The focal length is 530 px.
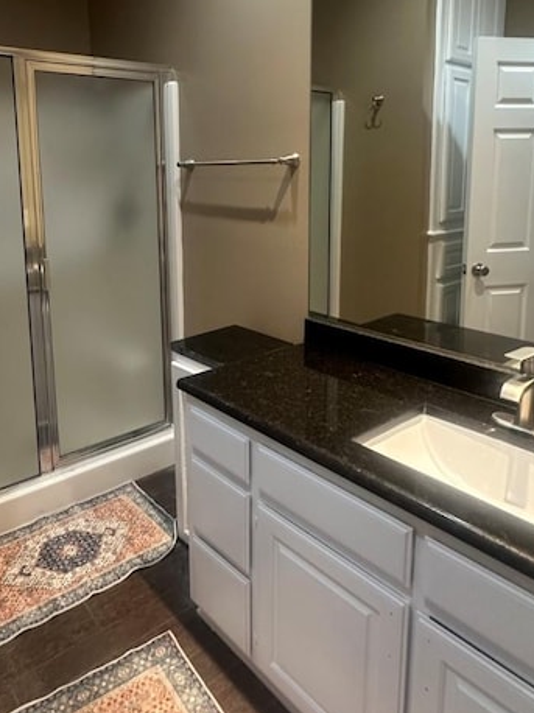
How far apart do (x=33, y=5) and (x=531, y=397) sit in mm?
2686

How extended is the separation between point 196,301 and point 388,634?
1.53m

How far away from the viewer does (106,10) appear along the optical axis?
2.34m

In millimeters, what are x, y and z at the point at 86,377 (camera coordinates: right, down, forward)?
(-821, 77, 2359)

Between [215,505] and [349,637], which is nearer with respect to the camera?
[349,637]

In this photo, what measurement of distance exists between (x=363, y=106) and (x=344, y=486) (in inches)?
43.2

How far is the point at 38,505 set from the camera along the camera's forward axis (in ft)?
7.42

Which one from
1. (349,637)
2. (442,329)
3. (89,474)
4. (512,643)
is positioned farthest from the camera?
(89,474)

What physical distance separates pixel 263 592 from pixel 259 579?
0.03 meters

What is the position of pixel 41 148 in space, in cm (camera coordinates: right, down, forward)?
(-90, -83, 190)

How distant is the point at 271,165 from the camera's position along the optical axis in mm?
1852

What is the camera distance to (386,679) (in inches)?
49.3

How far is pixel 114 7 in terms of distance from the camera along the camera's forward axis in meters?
2.29

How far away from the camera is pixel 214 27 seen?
1878 mm

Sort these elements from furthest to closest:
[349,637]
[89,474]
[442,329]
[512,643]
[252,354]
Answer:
1. [89,474]
2. [252,354]
3. [442,329]
4. [349,637]
5. [512,643]

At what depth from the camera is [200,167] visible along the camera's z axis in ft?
6.99

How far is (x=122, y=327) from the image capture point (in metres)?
2.42

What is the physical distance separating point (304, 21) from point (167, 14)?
81 cm

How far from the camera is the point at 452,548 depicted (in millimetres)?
1065

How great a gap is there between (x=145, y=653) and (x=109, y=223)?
1.55 m

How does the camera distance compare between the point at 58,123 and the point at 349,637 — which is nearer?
the point at 349,637

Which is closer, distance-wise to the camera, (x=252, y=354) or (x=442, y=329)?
(x=442, y=329)

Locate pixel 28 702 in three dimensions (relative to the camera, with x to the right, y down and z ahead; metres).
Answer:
(-0.66, 0.91, 1.58)
